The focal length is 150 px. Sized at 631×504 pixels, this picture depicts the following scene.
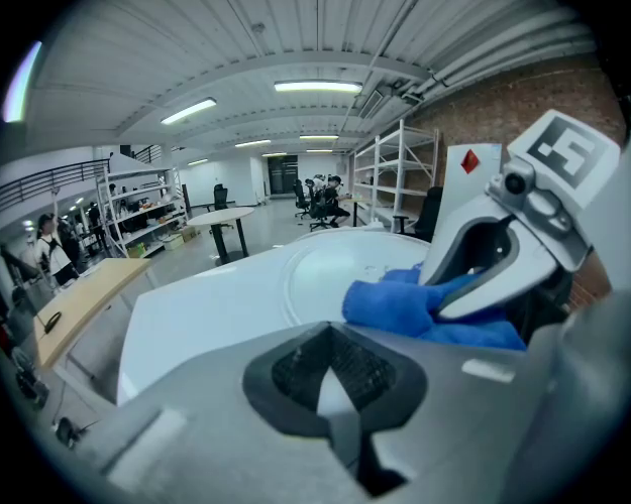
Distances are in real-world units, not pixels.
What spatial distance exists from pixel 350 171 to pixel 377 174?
306.0 centimetres

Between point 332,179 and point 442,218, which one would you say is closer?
point 442,218

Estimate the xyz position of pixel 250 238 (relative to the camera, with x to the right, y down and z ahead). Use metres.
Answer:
(-1.400, -0.291, 3.147)

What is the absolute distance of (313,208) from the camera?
10.163 feet

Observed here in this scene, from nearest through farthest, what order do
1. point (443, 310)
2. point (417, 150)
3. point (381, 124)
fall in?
point (443, 310) → point (417, 150) → point (381, 124)

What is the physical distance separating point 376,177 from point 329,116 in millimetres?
2001

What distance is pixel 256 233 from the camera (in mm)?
3396

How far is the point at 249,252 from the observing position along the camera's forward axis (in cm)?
259.7

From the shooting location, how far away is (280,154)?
4.957 metres

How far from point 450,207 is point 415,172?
69.96 inches

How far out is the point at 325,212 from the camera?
119.92 inches

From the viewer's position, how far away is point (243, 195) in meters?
5.518

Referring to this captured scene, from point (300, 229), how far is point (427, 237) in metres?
2.713

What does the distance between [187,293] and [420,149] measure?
3.224m

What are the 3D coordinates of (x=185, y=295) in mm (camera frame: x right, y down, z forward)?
(-172, 59, 163)

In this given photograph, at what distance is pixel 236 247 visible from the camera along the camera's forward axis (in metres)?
2.833

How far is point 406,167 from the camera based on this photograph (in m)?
2.079

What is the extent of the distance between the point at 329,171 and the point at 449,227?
229.92 inches

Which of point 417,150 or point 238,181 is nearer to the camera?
point 417,150

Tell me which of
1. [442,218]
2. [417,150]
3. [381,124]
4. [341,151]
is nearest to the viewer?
[442,218]

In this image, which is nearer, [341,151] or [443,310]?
[443,310]

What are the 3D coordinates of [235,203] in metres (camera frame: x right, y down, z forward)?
(-3.271, -1.985, 5.655)

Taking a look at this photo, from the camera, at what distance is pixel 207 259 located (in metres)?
2.367
